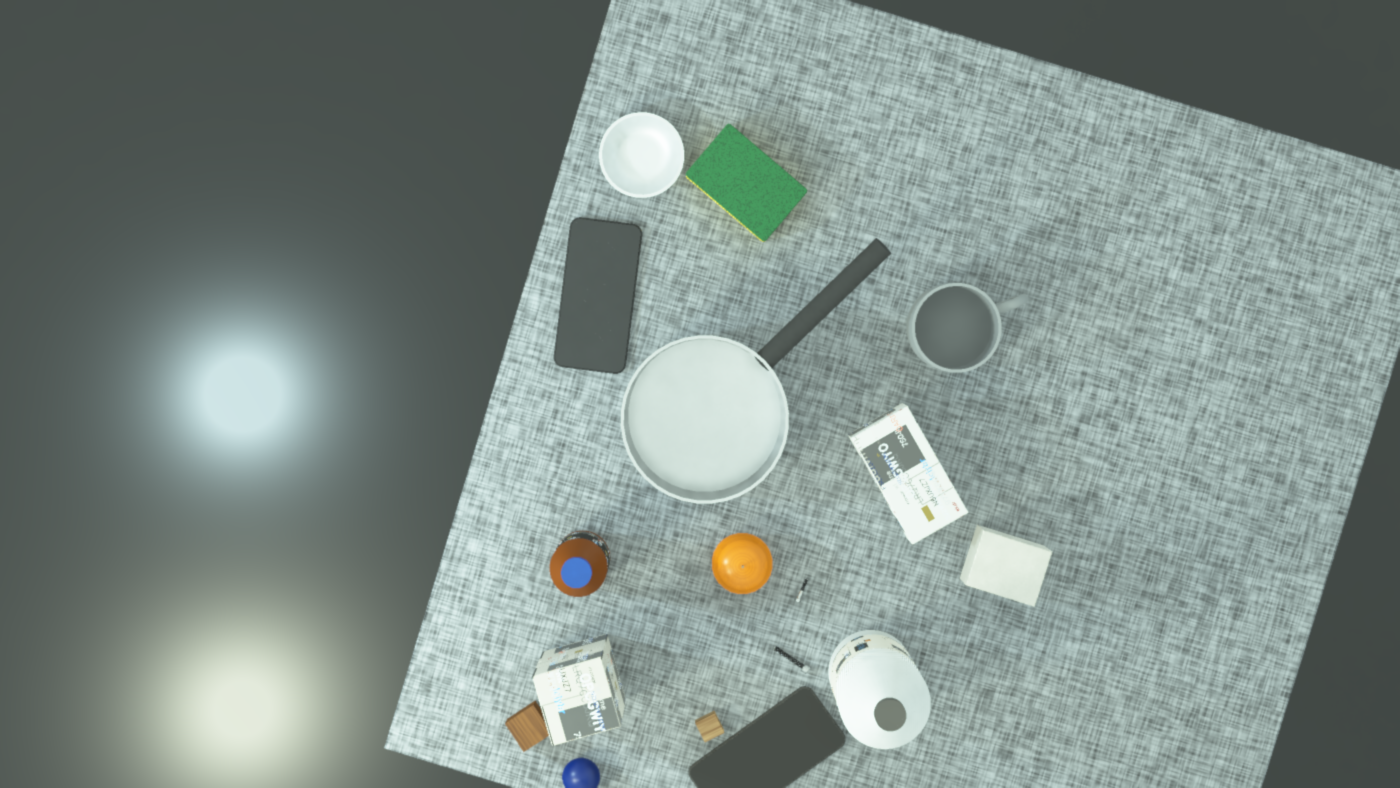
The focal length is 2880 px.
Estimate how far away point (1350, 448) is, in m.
2.998
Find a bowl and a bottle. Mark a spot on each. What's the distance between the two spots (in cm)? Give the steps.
Bowl: pixel (641, 155), depth ≈ 298.3 cm
Bottle: pixel (580, 563), depth ≈ 284.2 cm
Offset across the image ≈ 41.9 cm
Depth offset = 298.3 − 284.2 = 14.1 cm
Straight-line distance = √(offset across the image² + depth offset²) = √(41.9² + 14.1²) = 44.2 cm
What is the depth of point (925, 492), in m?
2.923
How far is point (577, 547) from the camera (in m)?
2.876
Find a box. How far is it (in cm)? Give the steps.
Pixel: (1005, 565)
Edge pixels: (968, 553), (1043, 577)
Span in the image = √((1043 − 968)² + (577 − 553)²) = 79 px
Physical span ≈ 8.1 cm
Depth = focal length × physical span ÷ span in the image = 2880 × 8.1 ÷ 79 = 295.3 cm
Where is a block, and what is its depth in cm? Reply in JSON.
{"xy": [709, 726], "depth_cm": 298.5}
